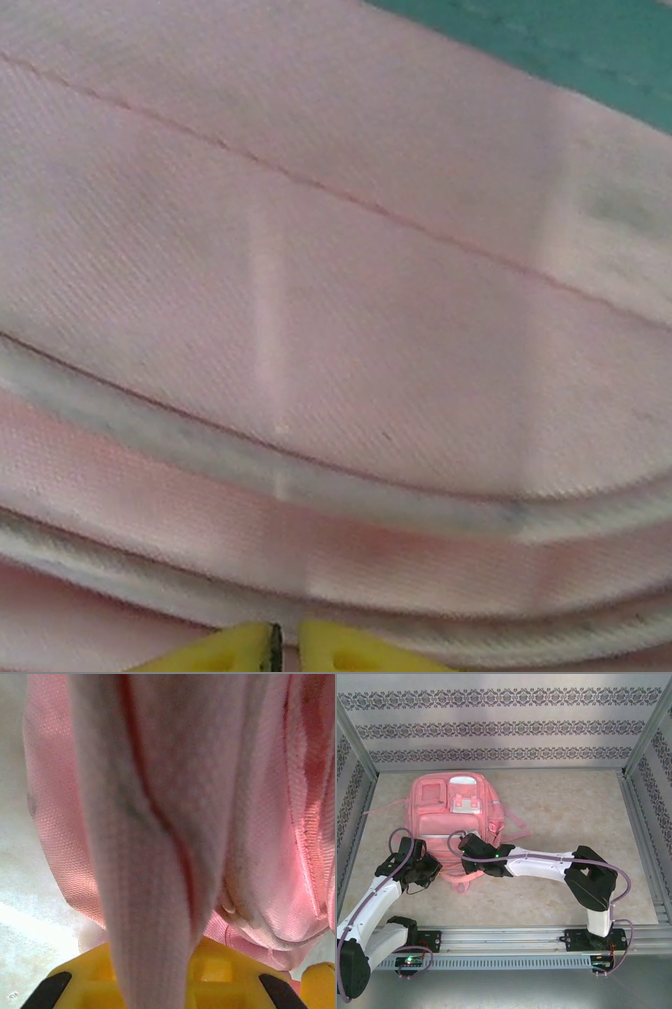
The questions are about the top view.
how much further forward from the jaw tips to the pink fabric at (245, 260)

10 millimetres or so.

